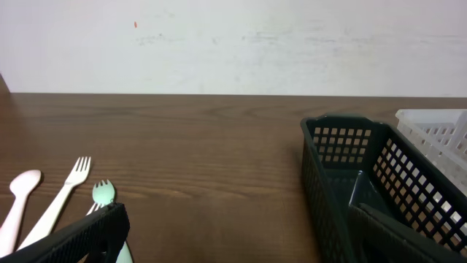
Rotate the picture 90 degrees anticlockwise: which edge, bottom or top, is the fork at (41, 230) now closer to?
bottom

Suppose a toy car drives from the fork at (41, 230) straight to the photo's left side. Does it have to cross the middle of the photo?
no

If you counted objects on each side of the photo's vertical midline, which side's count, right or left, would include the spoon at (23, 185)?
left

